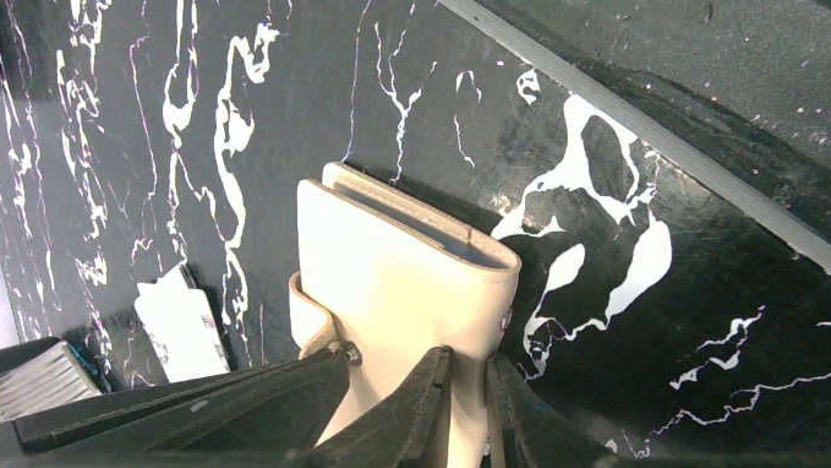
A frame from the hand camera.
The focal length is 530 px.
<question>How far off are the gripper fingertips from the card holder @ (395, 282) in mm? No need to be exact. Digits only.</question>
<answer>30</answer>
